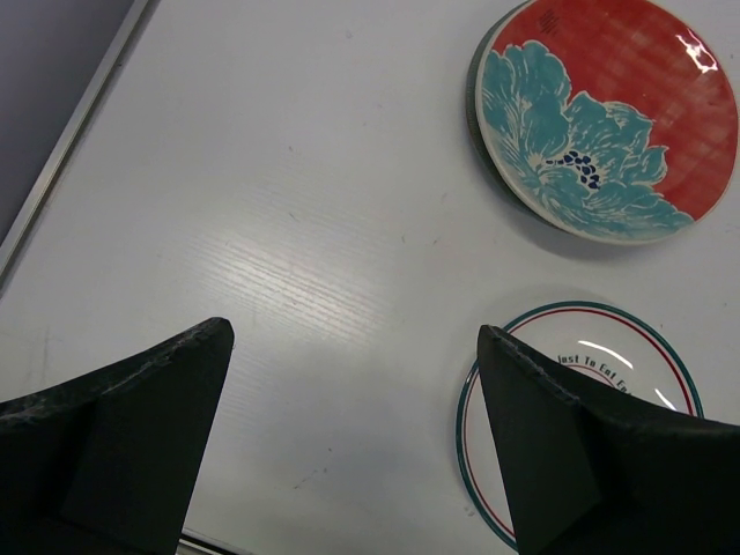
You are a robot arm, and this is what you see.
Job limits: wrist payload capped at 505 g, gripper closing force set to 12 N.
> Any idea how far the red plate at pixel column 607, row 116 is from pixel column 345, row 518? Measure in centimeters.
Straight line: 37.5cm.
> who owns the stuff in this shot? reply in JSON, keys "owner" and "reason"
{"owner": null, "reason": "can't tell, the photo doesn't show who owns these things"}
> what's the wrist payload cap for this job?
The wrist payload is capped at 505 g.
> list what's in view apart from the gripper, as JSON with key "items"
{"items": ["red plate with a blue flower", "white plate with green and red rings and lettering", "white tabletop"]}
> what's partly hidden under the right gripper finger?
A white plate with green and red rings around its rim is partly hidden under the right finger.
